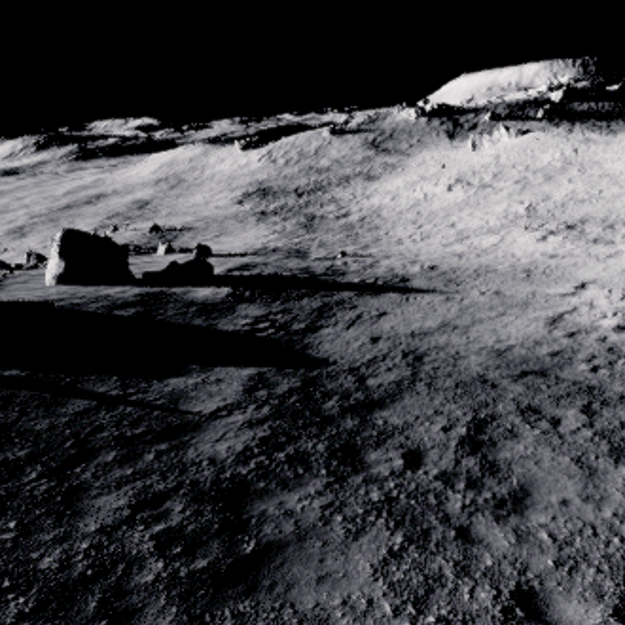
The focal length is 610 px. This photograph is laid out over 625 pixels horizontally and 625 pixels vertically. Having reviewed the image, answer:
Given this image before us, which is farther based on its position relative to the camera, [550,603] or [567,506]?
[567,506]

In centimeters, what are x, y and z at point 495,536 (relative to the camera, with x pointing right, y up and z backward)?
(234, -284, -781)

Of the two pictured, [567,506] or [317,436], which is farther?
[317,436]

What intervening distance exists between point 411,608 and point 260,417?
18.3 ft

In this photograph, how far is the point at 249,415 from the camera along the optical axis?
11622mm

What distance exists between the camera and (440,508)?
27.8 feet

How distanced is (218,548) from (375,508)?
2220 millimetres

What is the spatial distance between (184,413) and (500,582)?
6.60 metres

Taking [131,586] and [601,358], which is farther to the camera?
[601,358]

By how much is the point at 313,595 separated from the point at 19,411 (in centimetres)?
705

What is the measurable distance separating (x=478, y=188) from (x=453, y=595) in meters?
61.4

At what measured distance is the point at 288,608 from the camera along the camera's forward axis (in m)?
6.46

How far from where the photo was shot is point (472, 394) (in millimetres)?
12795

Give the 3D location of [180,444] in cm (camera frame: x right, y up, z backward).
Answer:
(-216, -215, -1030)

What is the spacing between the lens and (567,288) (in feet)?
74.3

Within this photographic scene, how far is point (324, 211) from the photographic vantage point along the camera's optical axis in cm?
6952

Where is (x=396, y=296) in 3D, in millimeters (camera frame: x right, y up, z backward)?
(3248, 666, -23011)

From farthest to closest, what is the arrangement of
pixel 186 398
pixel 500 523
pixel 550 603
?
pixel 186 398, pixel 500 523, pixel 550 603

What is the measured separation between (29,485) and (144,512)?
1.79m

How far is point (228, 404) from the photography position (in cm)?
1217

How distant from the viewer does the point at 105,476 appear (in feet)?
29.6

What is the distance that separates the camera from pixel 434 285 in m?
25.0

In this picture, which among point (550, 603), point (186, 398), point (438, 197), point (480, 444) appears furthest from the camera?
point (438, 197)
